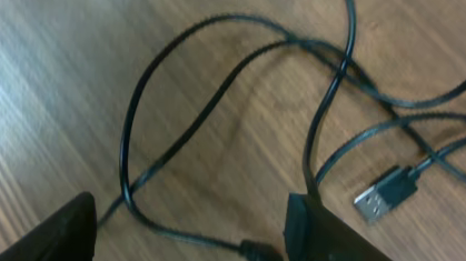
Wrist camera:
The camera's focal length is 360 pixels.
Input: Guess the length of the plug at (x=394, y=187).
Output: about 34mm
